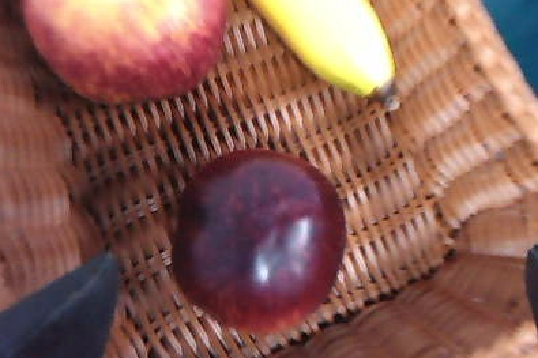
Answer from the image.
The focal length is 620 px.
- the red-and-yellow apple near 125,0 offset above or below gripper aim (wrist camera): 0.037 m up.
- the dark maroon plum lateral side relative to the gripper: Left.
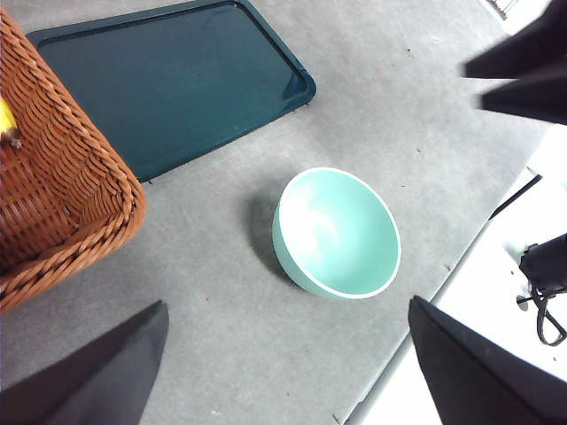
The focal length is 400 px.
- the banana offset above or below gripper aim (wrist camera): 0.026 m up.
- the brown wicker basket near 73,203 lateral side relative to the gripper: Left.
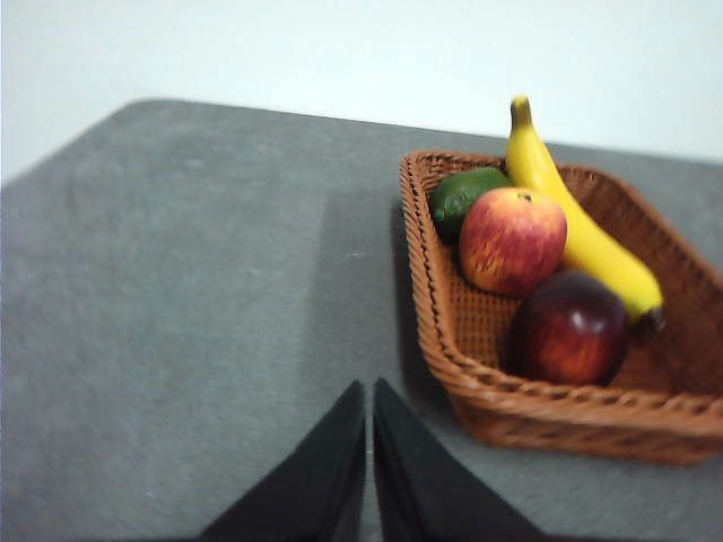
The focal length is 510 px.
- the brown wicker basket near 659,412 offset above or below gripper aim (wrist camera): 0.058 m down.
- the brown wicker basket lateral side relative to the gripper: Right.
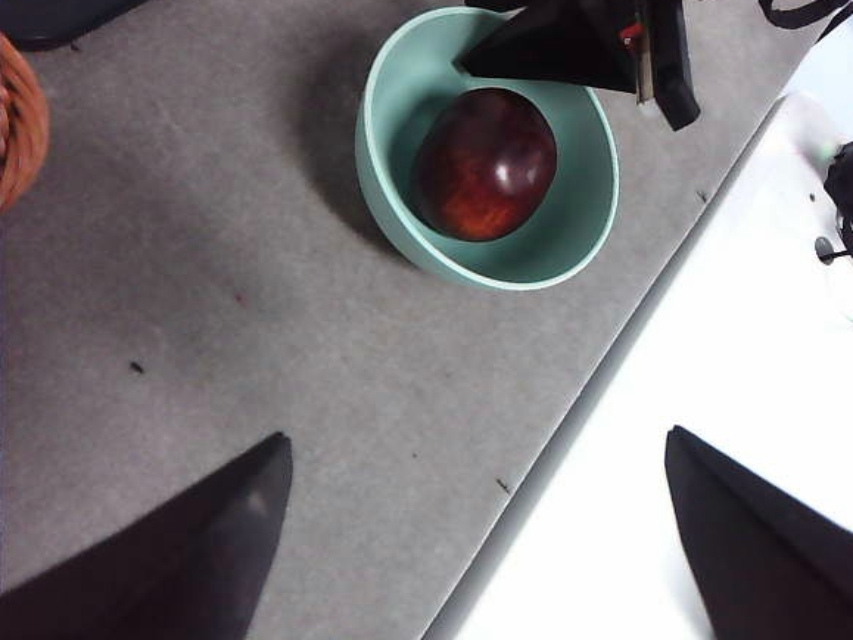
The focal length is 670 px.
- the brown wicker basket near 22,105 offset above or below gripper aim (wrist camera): 0.053 m up.
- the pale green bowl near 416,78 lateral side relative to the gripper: Left.
